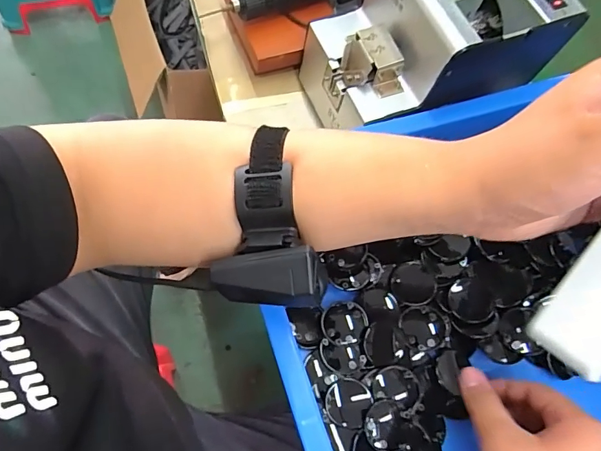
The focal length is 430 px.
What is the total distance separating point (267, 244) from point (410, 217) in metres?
0.086

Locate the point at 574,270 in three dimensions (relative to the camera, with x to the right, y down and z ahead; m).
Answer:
(0.147, 0.025, 0.259)

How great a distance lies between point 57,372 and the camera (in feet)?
0.803

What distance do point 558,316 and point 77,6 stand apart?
1.581 meters

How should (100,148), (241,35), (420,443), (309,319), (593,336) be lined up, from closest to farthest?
(593,336) < (100,148) < (420,443) < (309,319) < (241,35)

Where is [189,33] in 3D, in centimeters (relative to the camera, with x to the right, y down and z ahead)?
(-25.9, -43.4, 97.1)

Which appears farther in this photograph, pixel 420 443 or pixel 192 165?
pixel 420 443

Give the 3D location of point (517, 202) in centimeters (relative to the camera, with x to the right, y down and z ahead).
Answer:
(10.9, -1.1, 24.0)

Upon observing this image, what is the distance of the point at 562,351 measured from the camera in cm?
26.1

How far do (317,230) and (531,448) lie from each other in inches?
7.58

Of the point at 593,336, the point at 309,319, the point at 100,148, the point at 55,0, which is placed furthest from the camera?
the point at 55,0

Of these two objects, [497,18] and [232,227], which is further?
[497,18]

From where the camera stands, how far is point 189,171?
26.8 cm

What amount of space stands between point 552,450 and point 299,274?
19.3 centimetres

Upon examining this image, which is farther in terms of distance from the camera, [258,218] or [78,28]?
[78,28]

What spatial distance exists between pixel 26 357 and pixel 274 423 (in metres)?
0.342

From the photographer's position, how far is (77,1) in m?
1.310

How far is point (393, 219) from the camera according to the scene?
266 millimetres

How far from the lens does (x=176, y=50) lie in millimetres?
960

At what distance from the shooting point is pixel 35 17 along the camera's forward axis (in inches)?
54.43

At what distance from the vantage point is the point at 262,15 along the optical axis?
0.464 meters

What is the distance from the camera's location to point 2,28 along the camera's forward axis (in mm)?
1327

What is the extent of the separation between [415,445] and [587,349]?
15.7 cm
